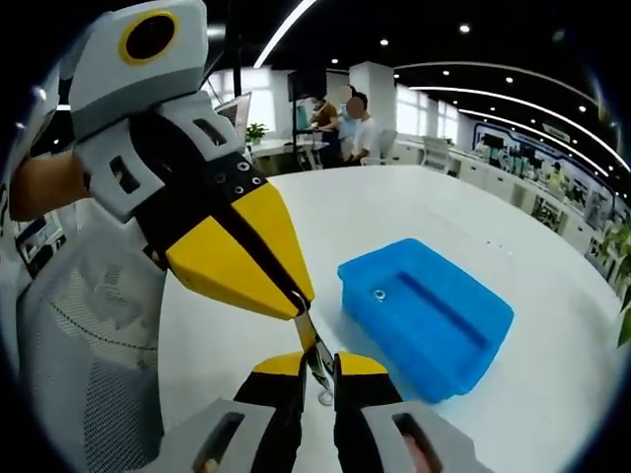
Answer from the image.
Operator: Point to the tabletop, then give the depth in millimeters.
Robot: (x=227, y=340), 194 mm
Operator: Give a pixel on the blue container, and its distance along the optical axis in millimeters.
Robot: (x=434, y=330), 195 mm
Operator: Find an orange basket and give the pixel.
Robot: This photo doesn't show any orange basket.
Operator: what depth is the surface at (x=270, y=74) at
Robot: Roughly 2885 mm from the viewpoint.
